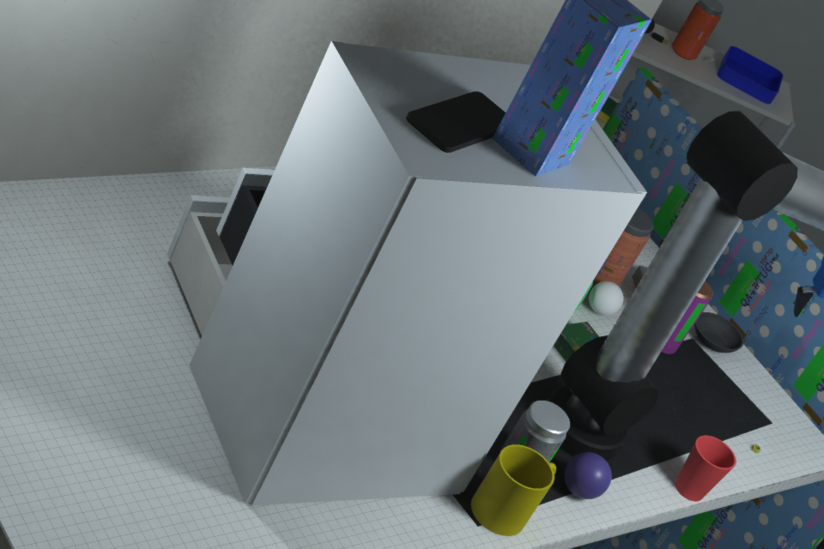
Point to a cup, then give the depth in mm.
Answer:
(705,467), 2404 mm

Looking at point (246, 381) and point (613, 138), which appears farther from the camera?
point (613, 138)

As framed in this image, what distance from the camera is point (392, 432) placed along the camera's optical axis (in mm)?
2097

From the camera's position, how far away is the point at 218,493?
208.4 centimetres

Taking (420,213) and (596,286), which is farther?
(596,286)

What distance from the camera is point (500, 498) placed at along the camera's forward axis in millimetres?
2198

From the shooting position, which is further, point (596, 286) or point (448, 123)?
point (596, 286)

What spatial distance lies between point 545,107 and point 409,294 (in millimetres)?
268

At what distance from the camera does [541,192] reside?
6.159ft

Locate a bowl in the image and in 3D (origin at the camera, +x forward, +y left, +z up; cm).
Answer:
[717, 333], at (281.6, -52.3, -10.0)

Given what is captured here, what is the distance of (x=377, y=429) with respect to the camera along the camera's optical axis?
2079 mm

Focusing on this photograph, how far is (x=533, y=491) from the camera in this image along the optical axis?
2180mm

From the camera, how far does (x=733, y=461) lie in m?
2.426

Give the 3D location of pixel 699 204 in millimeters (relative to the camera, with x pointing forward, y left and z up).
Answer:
(2178, -379, 92)

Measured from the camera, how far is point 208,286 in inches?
88.89

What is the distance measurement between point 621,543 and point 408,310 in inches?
56.11

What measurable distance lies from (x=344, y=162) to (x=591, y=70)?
1.003 feet

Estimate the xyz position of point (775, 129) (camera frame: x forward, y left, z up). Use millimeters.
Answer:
(4775, -1053, 421)

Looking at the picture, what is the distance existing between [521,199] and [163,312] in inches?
25.70
